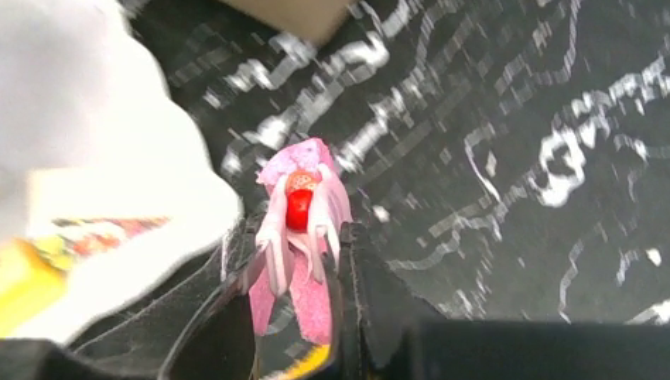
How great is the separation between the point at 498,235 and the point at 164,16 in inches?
9.90

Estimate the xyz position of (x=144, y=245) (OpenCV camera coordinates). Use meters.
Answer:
(-0.102, 0.029, 0.331)

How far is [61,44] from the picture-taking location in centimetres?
39.2

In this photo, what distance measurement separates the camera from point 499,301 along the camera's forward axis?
0.996 feet

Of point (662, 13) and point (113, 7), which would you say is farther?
point (113, 7)

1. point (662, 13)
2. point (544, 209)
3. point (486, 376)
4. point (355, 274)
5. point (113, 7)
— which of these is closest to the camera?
point (486, 376)

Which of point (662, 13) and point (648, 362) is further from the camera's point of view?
point (662, 13)

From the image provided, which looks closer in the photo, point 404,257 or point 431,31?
point 404,257

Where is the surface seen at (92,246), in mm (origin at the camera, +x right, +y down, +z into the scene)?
(-128, 29, 323)

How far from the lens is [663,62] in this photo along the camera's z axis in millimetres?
336

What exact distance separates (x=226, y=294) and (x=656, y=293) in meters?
0.264

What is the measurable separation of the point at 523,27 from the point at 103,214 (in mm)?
257

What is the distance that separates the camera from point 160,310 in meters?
0.091

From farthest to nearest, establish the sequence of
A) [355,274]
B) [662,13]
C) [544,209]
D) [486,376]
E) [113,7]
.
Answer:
1. [113,7]
2. [662,13]
3. [544,209]
4. [355,274]
5. [486,376]

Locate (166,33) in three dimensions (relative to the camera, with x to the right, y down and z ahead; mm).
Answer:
(-109, -101, 391)

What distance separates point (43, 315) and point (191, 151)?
0.115m

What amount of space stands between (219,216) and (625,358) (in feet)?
0.970

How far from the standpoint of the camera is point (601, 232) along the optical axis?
30.8 centimetres

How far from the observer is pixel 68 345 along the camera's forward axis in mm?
320

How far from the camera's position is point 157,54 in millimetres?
386

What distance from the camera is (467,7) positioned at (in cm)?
36.6

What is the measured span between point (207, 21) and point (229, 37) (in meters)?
0.021

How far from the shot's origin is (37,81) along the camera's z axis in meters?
0.391
